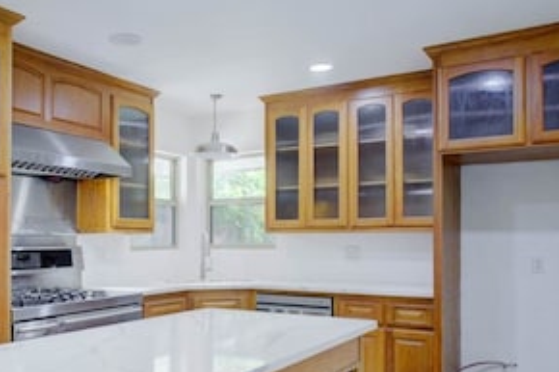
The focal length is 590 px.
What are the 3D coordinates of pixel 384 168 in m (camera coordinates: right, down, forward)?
(0.74, -0.11, 4.44)

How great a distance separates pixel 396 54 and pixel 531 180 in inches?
51.0

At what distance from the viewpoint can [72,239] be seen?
13.6 feet

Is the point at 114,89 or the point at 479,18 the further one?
the point at 114,89

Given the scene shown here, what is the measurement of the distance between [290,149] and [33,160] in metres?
2.16

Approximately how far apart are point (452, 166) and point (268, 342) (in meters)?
2.59

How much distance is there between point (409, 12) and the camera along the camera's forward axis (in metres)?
3.32

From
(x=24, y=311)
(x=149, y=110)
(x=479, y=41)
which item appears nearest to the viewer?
(x=24, y=311)

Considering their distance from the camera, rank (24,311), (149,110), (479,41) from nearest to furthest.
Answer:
(24,311) → (479,41) → (149,110)

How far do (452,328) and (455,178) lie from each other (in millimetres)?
1048

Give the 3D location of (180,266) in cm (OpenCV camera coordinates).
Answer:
(-93, 75, 531)

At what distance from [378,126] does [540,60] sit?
1.16 metres

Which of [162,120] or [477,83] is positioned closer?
[477,83]

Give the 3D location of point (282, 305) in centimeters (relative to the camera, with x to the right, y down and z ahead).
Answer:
(1, 90, 433)

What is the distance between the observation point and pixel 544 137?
362cm

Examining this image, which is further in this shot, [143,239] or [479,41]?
[143,239]

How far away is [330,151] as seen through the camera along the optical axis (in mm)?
4667

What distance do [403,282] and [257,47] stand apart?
216cm

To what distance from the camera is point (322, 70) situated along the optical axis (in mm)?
4278

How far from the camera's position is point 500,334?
4285 millimetres

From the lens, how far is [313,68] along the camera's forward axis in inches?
166

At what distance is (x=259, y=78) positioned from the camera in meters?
4.42

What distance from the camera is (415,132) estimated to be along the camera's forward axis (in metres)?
4.35
